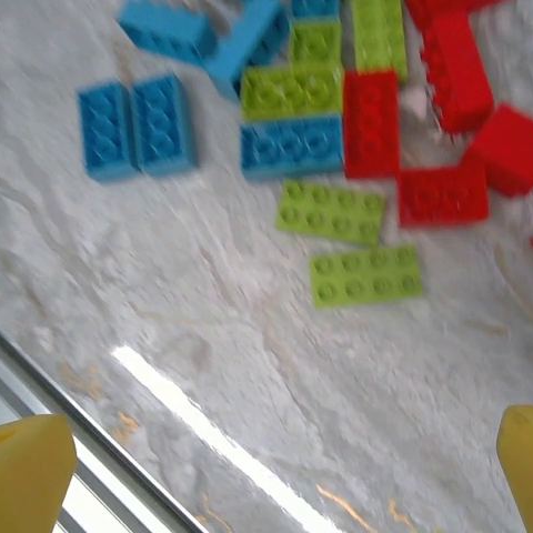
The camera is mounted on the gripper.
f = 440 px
### If the photo is cropped starting at the lower edge, would the small lime brick near (315, 39) be removed before the lime green plastic brick near (380, 274)?
1) no
2) yes
1

### Suppose the image is a map with north at the bottom. Is the small lime brick near (315, 39) north of the lime green plastic brick near (380, 274)?
1) no
2) yes
1

### Pushing the lime green plastic brick near (380, 274) from its left side in the image, would it travel toward the middle or the edge of the photo?
1) the middle
2) the edge
2

